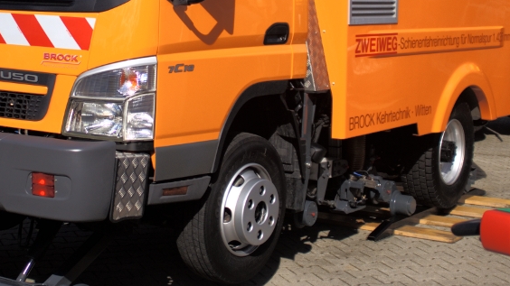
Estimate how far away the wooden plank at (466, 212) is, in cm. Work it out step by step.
Endpoints: (449, 213), (488, 208)
Real size ≈ 34.0 cm
Size in the image = √((488 - 449)² + (213 - 208)²) = 39 px
Focal length ≈ 810 px
Distance from the camera = focal length · real size / size in the image = 810 · 34.0 / 39 = 706.2 cm
